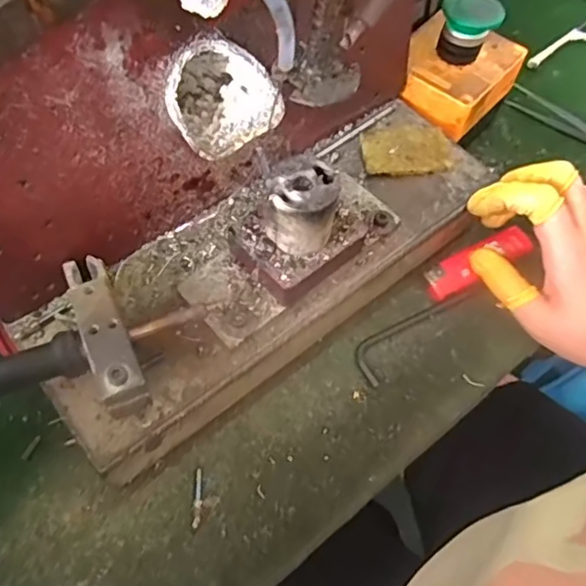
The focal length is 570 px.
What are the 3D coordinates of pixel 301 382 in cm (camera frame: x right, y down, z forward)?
(0.4, 5.5, 35.2)

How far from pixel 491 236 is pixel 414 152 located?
8.2cm

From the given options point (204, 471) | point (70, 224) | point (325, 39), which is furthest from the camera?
point (204, 471)

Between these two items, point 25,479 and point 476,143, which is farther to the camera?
point 476,143

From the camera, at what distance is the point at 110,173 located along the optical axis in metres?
0.286

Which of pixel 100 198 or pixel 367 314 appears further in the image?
pixel 367 314

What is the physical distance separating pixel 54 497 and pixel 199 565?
0.294 ft

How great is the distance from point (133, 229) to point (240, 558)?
7.47 inches

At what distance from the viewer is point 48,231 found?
28.3cm

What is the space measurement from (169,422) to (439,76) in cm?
28.8

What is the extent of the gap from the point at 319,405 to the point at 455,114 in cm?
21.3

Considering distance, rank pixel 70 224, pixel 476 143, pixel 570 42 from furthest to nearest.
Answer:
pixel 570 42
pixel 476 143
pixel 70 224

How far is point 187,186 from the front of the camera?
1.067ft

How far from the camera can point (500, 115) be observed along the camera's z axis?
0.469 meters

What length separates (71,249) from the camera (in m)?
0.300

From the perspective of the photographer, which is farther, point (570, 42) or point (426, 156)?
point (570, 42)

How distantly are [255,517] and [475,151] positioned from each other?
316mm

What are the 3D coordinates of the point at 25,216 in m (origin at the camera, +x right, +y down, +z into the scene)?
(-0.132, -0.037, 0.268)

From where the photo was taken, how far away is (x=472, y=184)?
14.56 inches

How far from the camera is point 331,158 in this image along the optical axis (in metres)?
0.371

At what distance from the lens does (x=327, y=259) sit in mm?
301

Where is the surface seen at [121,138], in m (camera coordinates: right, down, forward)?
(-0.086, -0.077, 0.276)

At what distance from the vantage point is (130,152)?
0.285 meters
